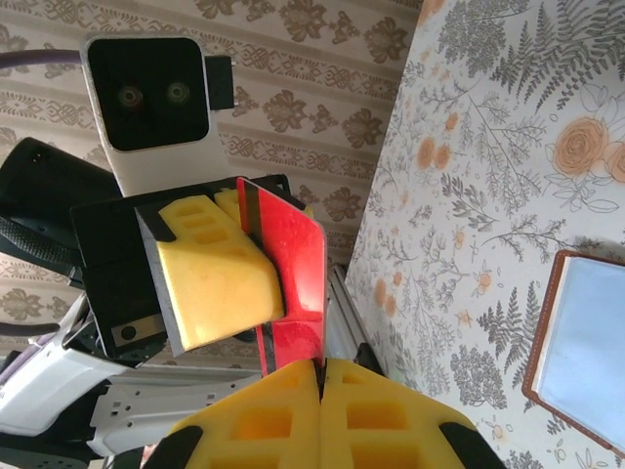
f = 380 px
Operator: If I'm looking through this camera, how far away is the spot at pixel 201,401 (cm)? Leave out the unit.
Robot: 42.4
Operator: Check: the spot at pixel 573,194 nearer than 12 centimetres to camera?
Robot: nope
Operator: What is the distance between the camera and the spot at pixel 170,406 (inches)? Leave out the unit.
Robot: 16.4
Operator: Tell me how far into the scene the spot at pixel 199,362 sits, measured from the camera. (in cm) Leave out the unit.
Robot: 76.1
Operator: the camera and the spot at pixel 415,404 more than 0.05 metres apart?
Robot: yep
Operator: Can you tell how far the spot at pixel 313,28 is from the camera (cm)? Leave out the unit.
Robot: 58.6
